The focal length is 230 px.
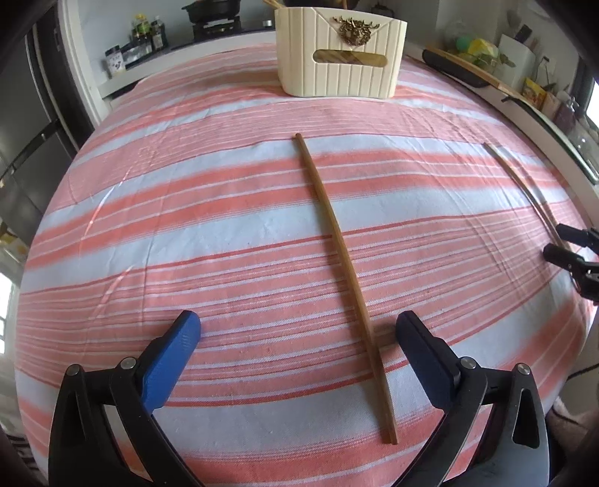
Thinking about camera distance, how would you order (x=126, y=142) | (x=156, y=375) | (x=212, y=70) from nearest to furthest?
(x=156, y=375) → (x=126, y=142) → (x=212, y=70)

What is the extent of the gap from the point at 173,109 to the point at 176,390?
1.067 ft

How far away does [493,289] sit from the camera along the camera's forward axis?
11.0cm

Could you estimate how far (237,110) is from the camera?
8.84 inches

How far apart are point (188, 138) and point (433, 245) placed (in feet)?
0.775

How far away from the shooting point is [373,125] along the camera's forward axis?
205mm

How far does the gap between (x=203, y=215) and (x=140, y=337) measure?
8.7 centimetres

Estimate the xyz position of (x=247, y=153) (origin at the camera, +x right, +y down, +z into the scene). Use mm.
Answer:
(-41, -79, 178)

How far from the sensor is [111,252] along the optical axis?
0.129 metres

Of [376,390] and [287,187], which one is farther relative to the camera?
[287,187]

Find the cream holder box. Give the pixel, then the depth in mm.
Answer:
(339, 56), 200 mm

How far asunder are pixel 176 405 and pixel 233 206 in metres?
0.124

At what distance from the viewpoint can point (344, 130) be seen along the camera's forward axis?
198 millimetres

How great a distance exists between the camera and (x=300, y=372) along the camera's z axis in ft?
0.309

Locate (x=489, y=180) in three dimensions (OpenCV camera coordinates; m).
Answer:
(0.203, -0.072, 0.172)

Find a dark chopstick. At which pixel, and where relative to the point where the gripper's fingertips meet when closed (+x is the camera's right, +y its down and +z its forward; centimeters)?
[339, 240], offset (2.5, -3.9, 0.2)

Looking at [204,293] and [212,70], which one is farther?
[212,70]

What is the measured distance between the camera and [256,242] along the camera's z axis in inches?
5.21

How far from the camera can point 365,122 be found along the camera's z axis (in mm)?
207
